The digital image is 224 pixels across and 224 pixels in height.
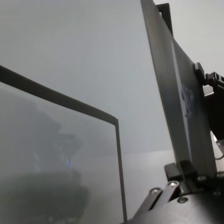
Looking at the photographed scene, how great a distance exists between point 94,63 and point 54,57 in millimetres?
108

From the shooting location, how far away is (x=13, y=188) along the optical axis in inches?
9.61

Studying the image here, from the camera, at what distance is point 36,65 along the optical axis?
0.301 m

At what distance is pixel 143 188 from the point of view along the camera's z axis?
1.847 ft

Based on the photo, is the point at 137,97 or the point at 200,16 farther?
the point at 200,16

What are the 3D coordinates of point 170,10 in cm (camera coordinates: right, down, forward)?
(36.1, -61.9, 173.6)

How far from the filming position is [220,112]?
1.770ft

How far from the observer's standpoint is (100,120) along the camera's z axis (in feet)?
1.393

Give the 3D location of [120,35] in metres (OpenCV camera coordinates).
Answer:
(0.017, -0.154, 0.571)

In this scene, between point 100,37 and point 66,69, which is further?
point 100,37

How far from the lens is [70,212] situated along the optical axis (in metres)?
0.315

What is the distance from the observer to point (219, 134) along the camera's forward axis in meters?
0.570

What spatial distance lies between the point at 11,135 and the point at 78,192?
12.3 centimetres

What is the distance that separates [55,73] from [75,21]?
0.348 feet

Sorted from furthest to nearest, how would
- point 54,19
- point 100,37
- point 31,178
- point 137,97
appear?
point 137,97, point 100,37, point 54,19, point 31,178

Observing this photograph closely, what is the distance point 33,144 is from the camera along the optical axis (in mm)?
277

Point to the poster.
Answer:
[180, 107]

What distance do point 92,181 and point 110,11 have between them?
322mm
